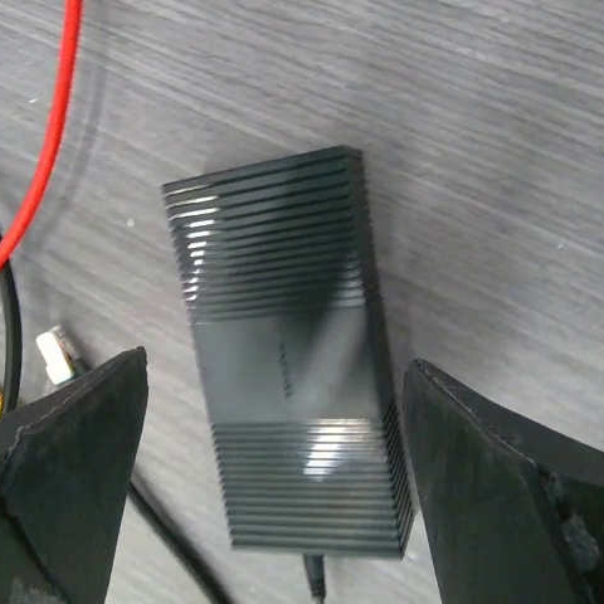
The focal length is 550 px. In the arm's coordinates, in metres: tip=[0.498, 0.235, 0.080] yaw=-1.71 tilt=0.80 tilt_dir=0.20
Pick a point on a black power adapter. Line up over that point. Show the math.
Black power adapter: pixel (267, 219)
Spot straight below the gripper: (305, 341)
Offset right in the image ≈ -0.012 m
Offset up in the image ≈ 0.040 m
Image right, in the arm's axes = (cos(yaw), sin(yaw)) = (cos(-1.71), sin(-1.71)) = (-0.139, -0.990)
Image up, in the arm's axes = (-sin(yaw), cos(yaw)) = (0.990, -0.139)
Move = offset right · image right + offset up · image up = -0.012 · (-0.139, -0.990) + 0.040 · (0.990, -0.139) = (0.041, 0.006) m
Goal = tip + move = (0.498, 0.235) + (0.041, 0.006) = (0.539, 0.241) m
Length of the move = √(0.041² + 0.006²) = 0.041 m
Lined up before the move (within 0.02 m)? 0.041 ≥ 0.02, so no
